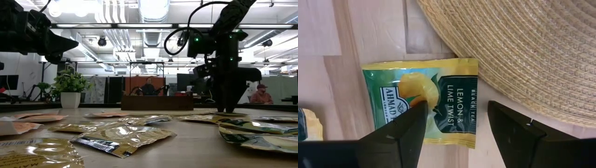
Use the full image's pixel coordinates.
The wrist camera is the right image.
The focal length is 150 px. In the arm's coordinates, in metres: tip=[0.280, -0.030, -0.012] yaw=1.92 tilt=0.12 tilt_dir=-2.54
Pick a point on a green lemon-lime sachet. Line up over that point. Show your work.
Green lemon-lime sachet: pixel (433, 105)
Where the gripper would land: (460, 108)
Gap right in the picture ≈ -0.019 m
Gap up in the picture ≈ 0.006 m
Picture right, in the arm's axes = (cos(yaw), sin(yaw)) = (cos(1.92), sin(1.92)) = (-0.342, 0.940)
Picture up, in the arm's axes = (-sin(yaw), cos(yaw)) = (-0.940, -0.342)
Move = gap right × picture right + gap up × picture up = -0.019 × (-0.342, 0.940) + 0.006 × (-0.940, -0.342) = (0.001, -0.020) m
Goal = tip + move = (0.280, -0.030) + (0.001, -0.020) = (0.281, -0.050) m
Distance to move = √(0.001² + (-0.020)²) = 0.02002 m
Lined up before moving (within 0.02 m)? 0.02002 ≥ 0.02, so no
